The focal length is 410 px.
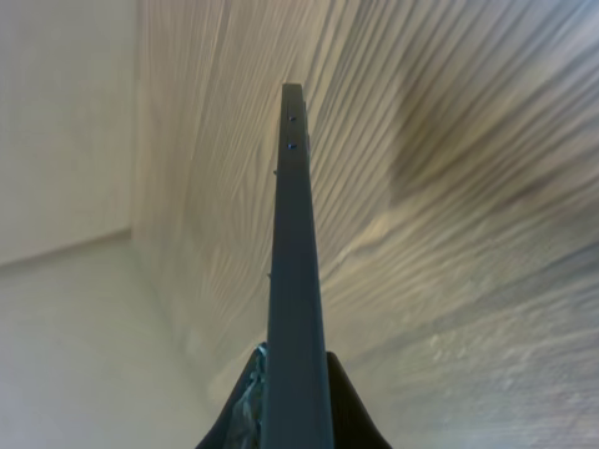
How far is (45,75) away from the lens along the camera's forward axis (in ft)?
1.584

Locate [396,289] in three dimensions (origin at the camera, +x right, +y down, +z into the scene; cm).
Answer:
(6.5, 4.4, 27.0)

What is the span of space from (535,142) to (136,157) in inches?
24.95

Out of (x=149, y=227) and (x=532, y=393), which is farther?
(x=149, y=227)

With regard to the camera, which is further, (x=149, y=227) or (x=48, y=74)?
(x=149, y=227)

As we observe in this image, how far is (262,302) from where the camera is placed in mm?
451

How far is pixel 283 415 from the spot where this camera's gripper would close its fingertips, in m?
0.033

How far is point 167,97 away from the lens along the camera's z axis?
0.483 meters

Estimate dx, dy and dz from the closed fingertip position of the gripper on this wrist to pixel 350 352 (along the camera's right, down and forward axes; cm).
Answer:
(4.1, 7.4, 24.7)

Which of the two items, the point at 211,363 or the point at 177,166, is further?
the point at 211,363

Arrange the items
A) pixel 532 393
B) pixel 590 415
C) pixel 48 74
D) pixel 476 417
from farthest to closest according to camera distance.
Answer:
pixel 48 74
pixel 476 417
pixel 532 393
pixel 590 415

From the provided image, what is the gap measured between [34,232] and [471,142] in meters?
0.774

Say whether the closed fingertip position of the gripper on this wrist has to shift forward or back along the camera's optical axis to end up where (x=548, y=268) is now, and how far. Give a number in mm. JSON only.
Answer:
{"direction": "forward", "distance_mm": 88}

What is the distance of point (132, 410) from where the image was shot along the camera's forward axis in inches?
30.52

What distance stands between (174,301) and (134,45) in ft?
1.522

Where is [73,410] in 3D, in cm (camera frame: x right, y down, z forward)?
(-41.3, 34.1, 74.2)

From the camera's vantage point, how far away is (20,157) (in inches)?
22.44

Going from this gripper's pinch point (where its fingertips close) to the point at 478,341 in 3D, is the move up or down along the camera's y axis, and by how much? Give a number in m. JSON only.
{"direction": "down", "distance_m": 0.032}

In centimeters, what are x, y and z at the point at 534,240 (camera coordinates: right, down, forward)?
(10.9, 0.7, 18.4)

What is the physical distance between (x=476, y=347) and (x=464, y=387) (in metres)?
0.035

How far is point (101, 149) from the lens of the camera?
2.086 feet

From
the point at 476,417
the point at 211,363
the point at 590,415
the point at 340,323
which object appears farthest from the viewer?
the point at 211,363

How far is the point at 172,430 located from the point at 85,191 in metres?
0.480

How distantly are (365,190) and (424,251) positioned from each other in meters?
0.056

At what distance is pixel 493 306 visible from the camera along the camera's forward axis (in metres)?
0.213

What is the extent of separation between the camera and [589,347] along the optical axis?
180 millimetres

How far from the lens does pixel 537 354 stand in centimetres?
20.2
